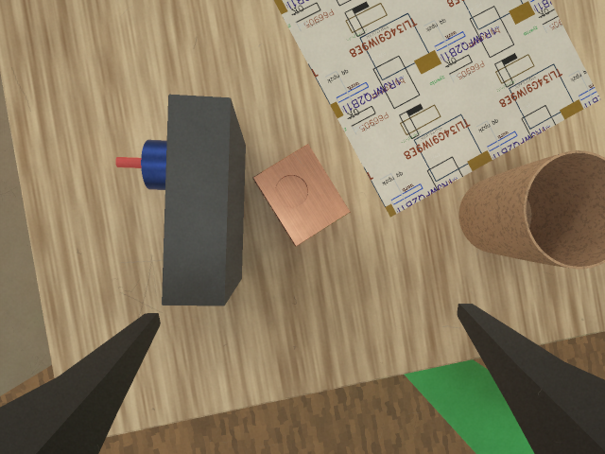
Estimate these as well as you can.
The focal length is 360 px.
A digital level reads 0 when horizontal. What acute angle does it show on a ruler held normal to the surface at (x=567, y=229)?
3 deg
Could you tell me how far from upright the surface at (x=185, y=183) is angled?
90 deg
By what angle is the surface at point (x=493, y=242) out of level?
86 deg
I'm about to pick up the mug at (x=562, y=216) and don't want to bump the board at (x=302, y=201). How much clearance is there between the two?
0.093 meters
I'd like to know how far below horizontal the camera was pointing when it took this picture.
85 deg
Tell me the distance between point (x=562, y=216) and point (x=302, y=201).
0.195 meters
